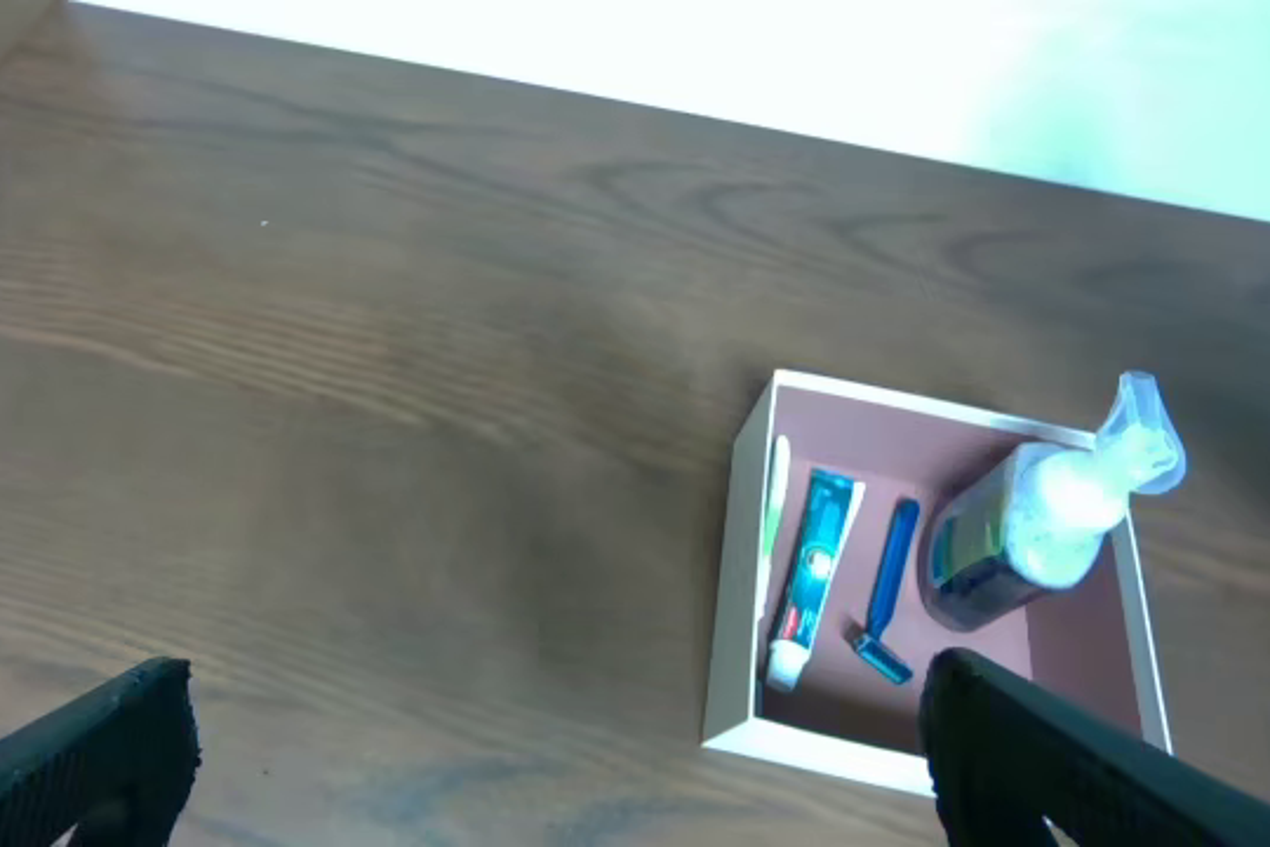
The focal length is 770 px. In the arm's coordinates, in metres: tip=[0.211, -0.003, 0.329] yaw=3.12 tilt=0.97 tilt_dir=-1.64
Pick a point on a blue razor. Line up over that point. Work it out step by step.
Blue razor: at (871, 648)
Where the gripper would land: (488, 815)
Error right in the image ≈ 0.213 m
Error up in the image ≈ 0.088 m
Image right, in the arm's axes = (cos(yaw), sin(yaw)) = (cos(3.12), sin(3.12)) = (-1.000, 0.022)
Image up, in the arm's axes = (-sin(yaw), cos(yaw)) = (-0.022, -1.000)
Move = error right × image right + error up × image up = 0.213 × (-1.000, 0.022) + 0.088 × (-0.022, -1.000) = (-0.215, -0.083) m
New position = tip + move = (0.211, -0.003) + (-0.215, -0.083) = (-0.004, -0.086) m
Length of the move = √((-0.215)² + (-0.083)²) = 0.230 m
Lined up before the move (within 0.02 m)? 0.230 ≥ 0.02, so no
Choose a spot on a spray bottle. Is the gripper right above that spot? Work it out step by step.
Spray bottle: at (1021, 528)
Where the gripper would land: (488, 815)
Error right in the image ≈ 0.251 m
Error up in the image ≈ 0.123 m
Image right, in the arm's axes = (cos(yaw), sin(yaw)) = (cos(3.12), sin(3.12)) = (-1.000, 0.022)
Image up, in the arm's axes = (-sin(yaw), cos(yaw)) = (-0.022, -1.000)
Move = error right × image right + error up × image up = 0.251 × (-1.000, 0.022) + 0.123 × (-0.022, -1.000) = (-0.254, -0.117) m
New position = tip + move = (0.211, -0.003) + (-0.254, -0.117) = (-0.043, -0.120) m
Length of the move = √((-0.254)² + (-0.117)²) = 0.280 m
Lined up (within 0.02 m)? 0.280 ≥ 0.02, so no
